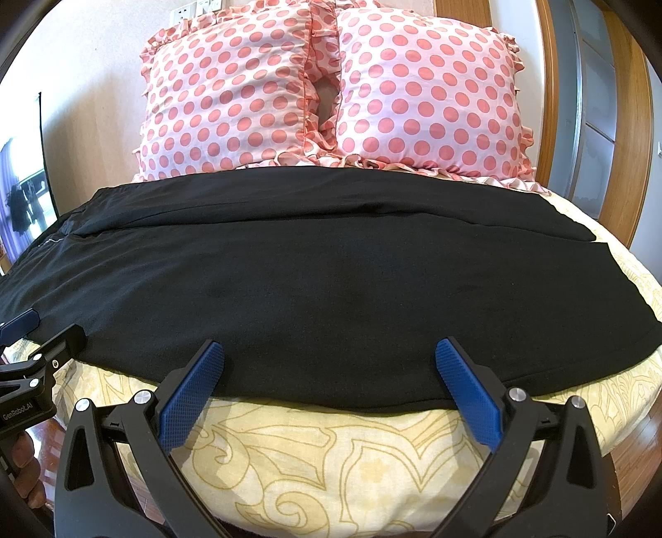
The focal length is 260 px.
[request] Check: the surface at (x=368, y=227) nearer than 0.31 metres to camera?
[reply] yes
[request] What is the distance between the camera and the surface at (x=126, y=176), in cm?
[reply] 58.2 centimetres
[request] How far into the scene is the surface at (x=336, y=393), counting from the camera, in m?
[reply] 0.091 metres
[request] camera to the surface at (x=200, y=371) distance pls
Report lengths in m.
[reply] 0.076 metres
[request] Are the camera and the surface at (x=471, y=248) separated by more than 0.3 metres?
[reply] no
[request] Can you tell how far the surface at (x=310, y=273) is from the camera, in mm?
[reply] 138 millimetres
